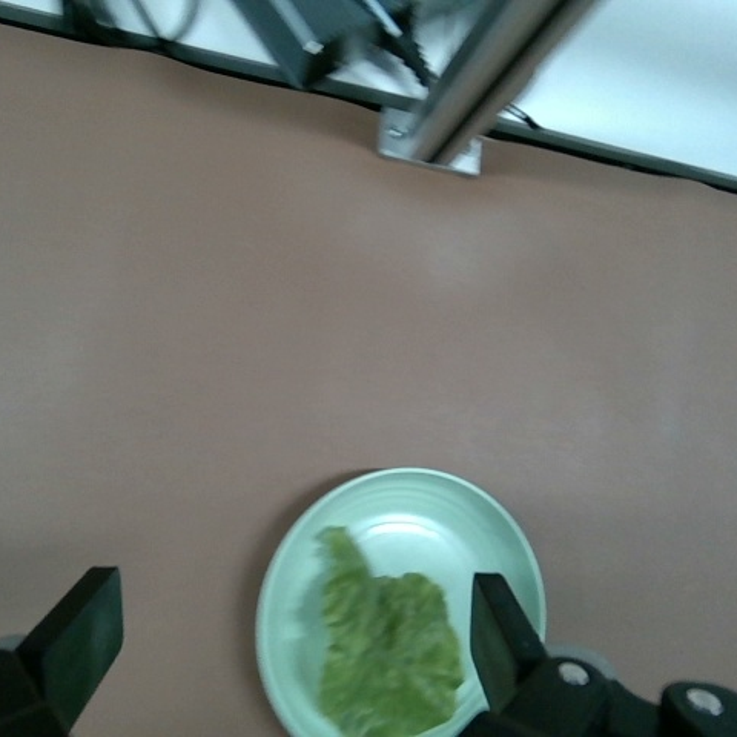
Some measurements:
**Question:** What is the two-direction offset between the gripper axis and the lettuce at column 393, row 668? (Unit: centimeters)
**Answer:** 4.8 cm right, 14.7 cm down

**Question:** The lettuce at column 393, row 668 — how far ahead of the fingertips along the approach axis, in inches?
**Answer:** 8.2 in

